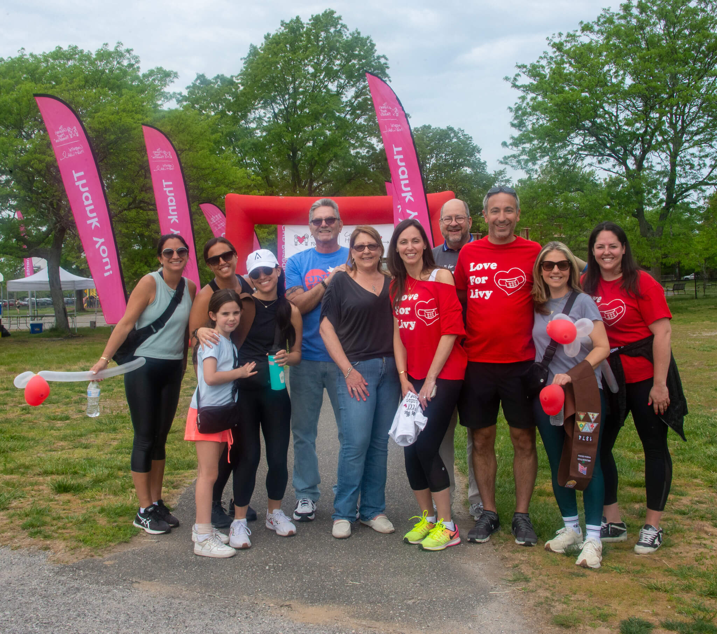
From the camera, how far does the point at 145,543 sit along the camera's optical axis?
3.70 meters

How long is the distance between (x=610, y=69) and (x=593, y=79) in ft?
3.51

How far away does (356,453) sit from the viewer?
12.5 feet

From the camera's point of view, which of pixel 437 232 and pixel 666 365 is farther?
pixel 437 232

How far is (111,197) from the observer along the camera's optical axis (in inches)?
834

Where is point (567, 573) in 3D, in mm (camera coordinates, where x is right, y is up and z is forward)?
(1126, -1385, 3213)

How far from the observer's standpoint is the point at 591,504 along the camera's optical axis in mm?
3453

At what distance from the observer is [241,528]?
3689mm

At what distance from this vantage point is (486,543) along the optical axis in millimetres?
3689

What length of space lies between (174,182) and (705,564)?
10.9m

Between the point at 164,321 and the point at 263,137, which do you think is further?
the point at 263,137

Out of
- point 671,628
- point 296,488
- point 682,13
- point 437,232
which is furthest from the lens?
point 682,13

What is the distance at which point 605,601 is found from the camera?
289cm

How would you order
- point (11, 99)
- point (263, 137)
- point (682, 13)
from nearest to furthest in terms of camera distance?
point (11, 99)
point (682, 13)
point (263, 137)

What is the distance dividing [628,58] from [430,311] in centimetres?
2727

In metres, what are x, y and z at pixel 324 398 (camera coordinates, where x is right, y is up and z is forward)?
(-0.57, -1.37, 10.05)

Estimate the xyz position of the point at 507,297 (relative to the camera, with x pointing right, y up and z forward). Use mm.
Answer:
(917, 122, 3666)

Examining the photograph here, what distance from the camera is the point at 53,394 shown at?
9.51 metres

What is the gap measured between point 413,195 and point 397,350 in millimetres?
5460

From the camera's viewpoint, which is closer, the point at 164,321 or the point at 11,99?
the point at 164,321

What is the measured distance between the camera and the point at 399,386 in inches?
154

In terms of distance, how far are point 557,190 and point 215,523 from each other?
2492 centimetres

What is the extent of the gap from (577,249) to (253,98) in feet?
63.8
